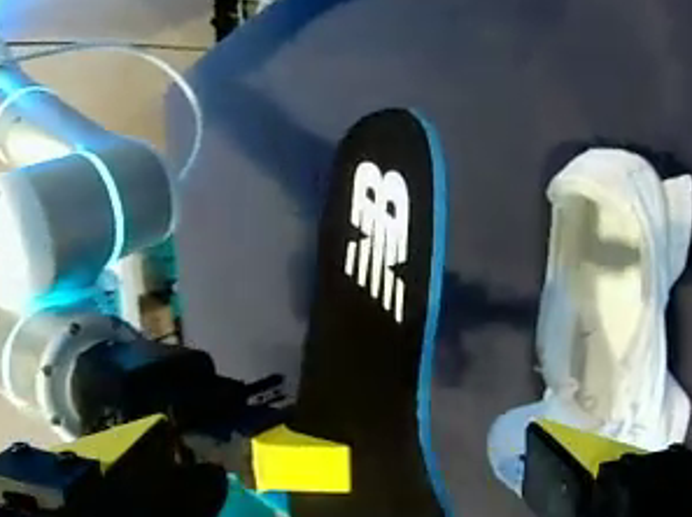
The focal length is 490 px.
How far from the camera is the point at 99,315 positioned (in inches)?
12.33

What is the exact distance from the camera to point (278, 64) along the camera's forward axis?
651 millimetres

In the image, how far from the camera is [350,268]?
0.193 meters

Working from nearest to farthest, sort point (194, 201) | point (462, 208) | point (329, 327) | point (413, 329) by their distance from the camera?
point (413, 329), point (329, 327), point (462, 208), point (194, 201)

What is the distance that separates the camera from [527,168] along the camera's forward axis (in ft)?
1.284

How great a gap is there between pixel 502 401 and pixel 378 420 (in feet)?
0.994

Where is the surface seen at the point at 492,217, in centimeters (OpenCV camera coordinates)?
(13.1, -3.6, 42.6)

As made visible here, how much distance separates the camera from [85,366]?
10.48 inches

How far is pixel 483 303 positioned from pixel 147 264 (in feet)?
5.515

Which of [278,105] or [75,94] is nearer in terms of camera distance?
[278,105]

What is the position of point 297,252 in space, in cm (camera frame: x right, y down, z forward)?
(-6.6, -0.8, 66.3)

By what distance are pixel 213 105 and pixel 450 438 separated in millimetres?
657

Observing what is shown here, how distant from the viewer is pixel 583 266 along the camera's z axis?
288mm

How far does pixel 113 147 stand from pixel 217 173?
460 millimetres

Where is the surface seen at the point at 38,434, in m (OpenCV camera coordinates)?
(-1.489, 0.866, 1.947)

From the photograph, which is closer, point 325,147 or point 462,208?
point 462,208

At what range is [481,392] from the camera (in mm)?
455

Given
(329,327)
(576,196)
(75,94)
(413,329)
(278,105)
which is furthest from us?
(75,94)

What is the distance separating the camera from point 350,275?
0.193 m

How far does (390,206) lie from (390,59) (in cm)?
36.5

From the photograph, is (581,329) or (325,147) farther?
(325,147)

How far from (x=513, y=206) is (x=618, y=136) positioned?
11.3 centimetres

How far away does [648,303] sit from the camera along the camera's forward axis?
0.246 meters
